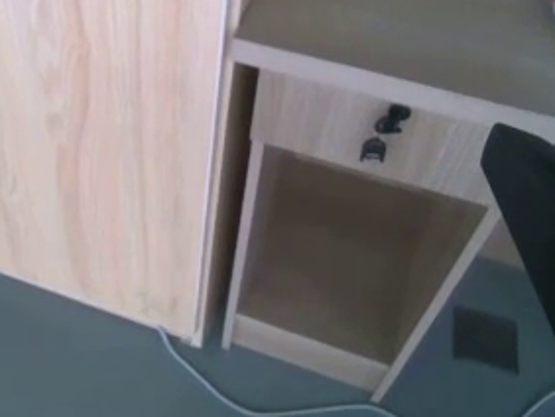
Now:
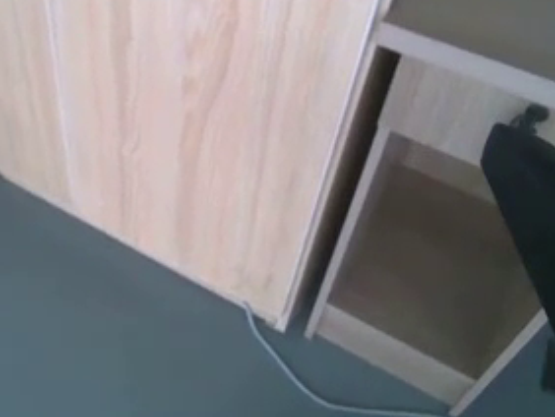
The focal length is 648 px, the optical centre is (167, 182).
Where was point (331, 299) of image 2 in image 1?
[240, 311]
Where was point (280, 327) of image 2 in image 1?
[196, 343]
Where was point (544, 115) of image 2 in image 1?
[406, 114]
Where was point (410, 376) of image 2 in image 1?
[329, 371]
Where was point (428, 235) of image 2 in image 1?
[327, 226]
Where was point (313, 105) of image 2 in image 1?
[182, 127]
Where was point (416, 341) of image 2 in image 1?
[328, 336]
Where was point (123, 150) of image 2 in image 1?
[1, 192]
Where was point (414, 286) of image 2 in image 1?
[320, 280]
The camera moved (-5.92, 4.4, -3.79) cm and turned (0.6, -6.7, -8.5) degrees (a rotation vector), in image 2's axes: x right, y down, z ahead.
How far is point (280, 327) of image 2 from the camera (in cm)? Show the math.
Same point in image 1: (196, 343)
Lens distortion: small
Without the rotation = (196, 343) rotated by (-0.6, 6.7, 8.5) degrees = (247, 360)
Disparity in x = 247 - 280 = -33 px
Pixels from centre = 247 - 167 = 80 px
Depth = (focal length · move right - pixels from centre · move ahead) / disparity = (648 · (-5.92) - 80 · (-3.79)) / (-33) = (-3836.16 - (-303.2)) / (-33) = -3532.96 / (-33) = 107.1 cm
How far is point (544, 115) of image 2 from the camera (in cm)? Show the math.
Same point in image 1: (406, 114)
Lens distortion: small
Without the rotation = (406, 114) rotated by (-0.6, 6.7, 8.5) degrees = (503, 161)
Disparity in y = 161 - 115 = 46 px
Pixels from centre = 161 - 182 = -21 px
Depth = (focal length · move down - pixels from centre · move ahead) / disparity = (648 · 4.4 - (-21) · (-3.79)) / 46 = (2851.2 - 79.59) / 46 = 2771.61 / 46 = 60.3 cm
